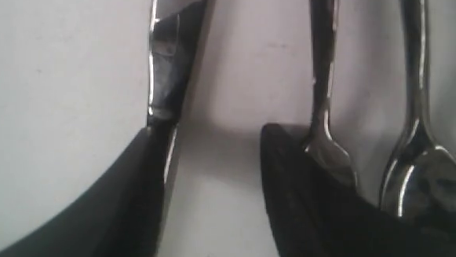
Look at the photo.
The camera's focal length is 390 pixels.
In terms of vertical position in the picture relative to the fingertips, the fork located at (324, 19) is further up.
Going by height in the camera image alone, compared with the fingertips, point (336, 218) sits lower.
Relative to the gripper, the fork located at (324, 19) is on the right.
